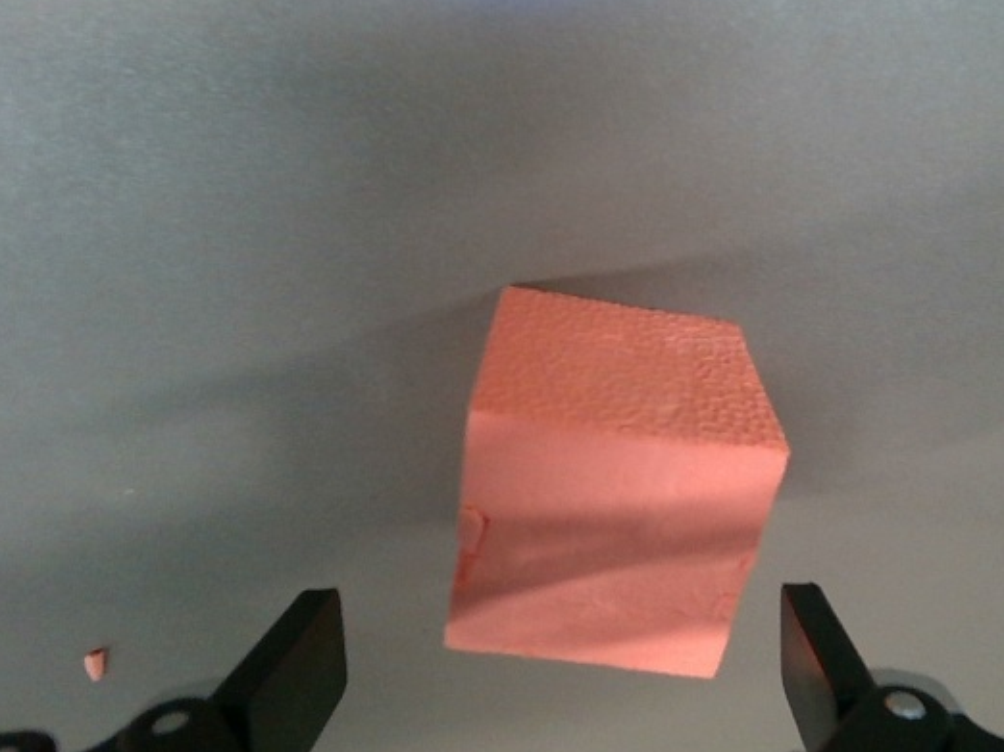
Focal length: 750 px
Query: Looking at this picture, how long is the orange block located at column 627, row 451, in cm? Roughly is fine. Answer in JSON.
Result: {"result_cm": 8}
